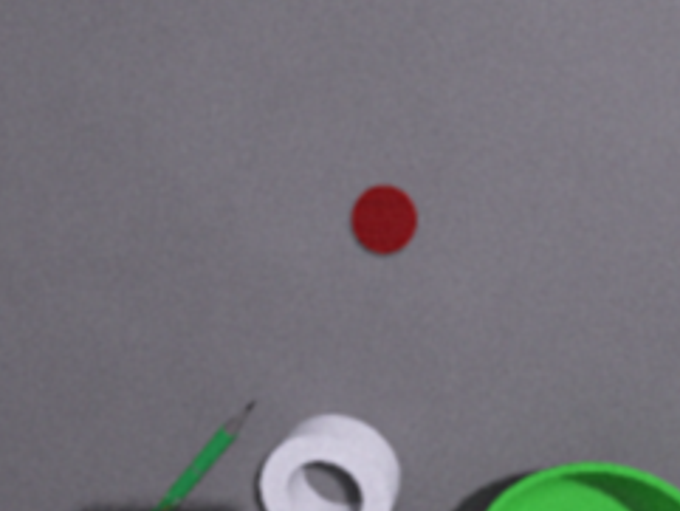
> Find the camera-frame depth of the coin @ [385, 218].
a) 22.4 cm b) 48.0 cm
a
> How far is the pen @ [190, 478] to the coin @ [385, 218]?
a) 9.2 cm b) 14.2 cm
b
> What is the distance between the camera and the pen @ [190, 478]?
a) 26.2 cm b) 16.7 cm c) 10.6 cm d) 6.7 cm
a
